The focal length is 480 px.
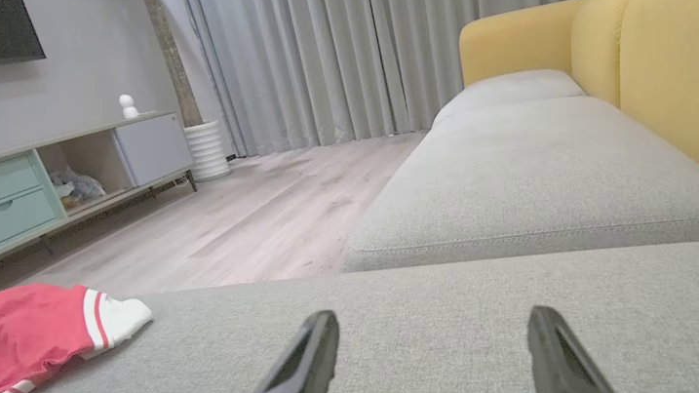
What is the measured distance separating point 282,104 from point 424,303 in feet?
12.58

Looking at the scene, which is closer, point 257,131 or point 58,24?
point 58,24

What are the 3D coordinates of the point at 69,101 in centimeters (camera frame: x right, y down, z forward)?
(-150.5, -49.2, 298.5)

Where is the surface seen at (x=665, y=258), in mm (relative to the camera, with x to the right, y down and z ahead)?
(260, 48, 361)

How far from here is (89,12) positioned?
3220 millimetres

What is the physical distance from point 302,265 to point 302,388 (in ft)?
5.03

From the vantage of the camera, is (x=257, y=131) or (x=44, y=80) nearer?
(x=44, y=80)

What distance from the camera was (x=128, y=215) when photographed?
117.11 inches

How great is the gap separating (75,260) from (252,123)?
2.12 m

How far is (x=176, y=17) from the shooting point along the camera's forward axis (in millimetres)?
4000

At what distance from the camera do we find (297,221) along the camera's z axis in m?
2.11

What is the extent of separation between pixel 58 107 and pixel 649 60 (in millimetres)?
2874

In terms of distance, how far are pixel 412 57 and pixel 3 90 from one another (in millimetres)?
2407

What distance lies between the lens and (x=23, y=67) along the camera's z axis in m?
2.78

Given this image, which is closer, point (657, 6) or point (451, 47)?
point (657, 6)

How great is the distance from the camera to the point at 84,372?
0.40 m

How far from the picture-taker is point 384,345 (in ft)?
1.04

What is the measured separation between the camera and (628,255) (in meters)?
0.39

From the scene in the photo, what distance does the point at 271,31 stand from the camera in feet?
12.98

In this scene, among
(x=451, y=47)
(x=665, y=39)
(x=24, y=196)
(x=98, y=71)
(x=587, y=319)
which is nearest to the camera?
(x=587, y=319)

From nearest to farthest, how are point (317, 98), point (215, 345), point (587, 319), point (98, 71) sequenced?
point (587, 319) < point (215, 345) < point (98, 71) < point (317, 98)

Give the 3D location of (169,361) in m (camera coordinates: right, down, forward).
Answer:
(-0.139, 0.127, 0.378)

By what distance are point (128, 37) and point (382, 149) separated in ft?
5.70
